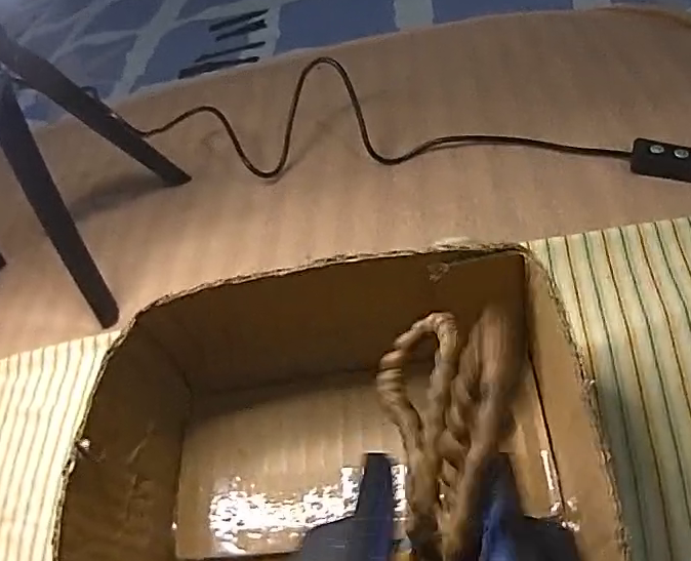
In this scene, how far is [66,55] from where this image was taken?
67.2 centimetres

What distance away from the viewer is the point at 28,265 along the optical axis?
0.41 meters

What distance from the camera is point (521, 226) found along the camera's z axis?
31.0 centimetres

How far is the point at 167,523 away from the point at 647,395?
0.20 meters

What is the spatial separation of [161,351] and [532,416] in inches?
6.00

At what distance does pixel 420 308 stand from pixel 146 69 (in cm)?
46.6

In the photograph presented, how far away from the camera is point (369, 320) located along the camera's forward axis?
0.25 m

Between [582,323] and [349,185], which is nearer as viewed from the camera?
[582,323]

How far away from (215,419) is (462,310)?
118mm

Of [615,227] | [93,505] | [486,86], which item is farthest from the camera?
[486,86]

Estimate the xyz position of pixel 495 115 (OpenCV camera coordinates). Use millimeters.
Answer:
(90, -102, 372)

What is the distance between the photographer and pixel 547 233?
0.30 m

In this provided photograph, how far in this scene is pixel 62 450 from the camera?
29.0cm

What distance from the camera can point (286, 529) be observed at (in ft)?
0.75

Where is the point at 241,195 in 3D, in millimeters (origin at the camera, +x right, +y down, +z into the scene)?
(-65, -52, 385)

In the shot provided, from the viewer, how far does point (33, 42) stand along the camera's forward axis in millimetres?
785

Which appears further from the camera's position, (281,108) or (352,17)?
(352,17)

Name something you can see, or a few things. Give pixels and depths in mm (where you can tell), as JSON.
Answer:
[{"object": "open cardboard box", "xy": [113, 449], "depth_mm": 225}, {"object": "tripod", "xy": [24, 145], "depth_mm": 306}, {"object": "brown bead string", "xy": [451, 408]}]
